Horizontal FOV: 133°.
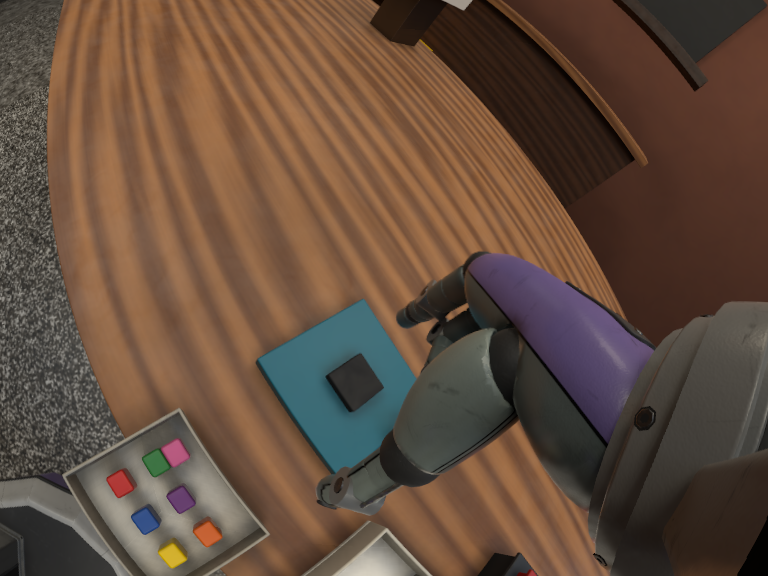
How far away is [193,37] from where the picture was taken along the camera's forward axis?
16.84 inches

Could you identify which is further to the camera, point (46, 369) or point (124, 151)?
point (46, 369)

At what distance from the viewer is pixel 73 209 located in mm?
242

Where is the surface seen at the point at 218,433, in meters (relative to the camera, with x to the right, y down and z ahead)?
(-0.150, 0.132, 0.253)

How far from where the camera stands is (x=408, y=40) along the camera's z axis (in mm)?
835

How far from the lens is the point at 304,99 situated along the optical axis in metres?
0.493

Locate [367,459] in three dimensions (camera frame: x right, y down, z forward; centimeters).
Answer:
(-0.6, 6.0, 10.5)

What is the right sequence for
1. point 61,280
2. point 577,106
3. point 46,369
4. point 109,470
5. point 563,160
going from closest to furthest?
point 109,470
point 46,369
point 61,280
point 577,106
point 563,160

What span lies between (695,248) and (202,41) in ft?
11.646

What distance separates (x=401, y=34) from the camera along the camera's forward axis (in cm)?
79.3

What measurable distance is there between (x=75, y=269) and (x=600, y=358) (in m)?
0.394

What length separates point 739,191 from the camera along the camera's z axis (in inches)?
60.25

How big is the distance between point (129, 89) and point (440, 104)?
691 mm

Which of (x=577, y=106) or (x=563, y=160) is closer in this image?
(x=577, y=106)

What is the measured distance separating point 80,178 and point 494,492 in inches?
25.83

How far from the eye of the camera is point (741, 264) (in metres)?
1.698

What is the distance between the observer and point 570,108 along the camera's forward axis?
1.357 m

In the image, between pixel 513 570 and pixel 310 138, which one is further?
pixel 310 138

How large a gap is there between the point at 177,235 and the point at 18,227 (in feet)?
3.905

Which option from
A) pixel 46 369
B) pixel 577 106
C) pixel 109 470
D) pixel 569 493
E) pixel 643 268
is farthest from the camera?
pixel 643 268

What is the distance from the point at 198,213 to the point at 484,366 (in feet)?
1.167

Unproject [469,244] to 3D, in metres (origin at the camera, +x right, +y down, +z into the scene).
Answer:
(0.145, -0.074, 0.543)

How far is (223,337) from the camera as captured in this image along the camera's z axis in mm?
292
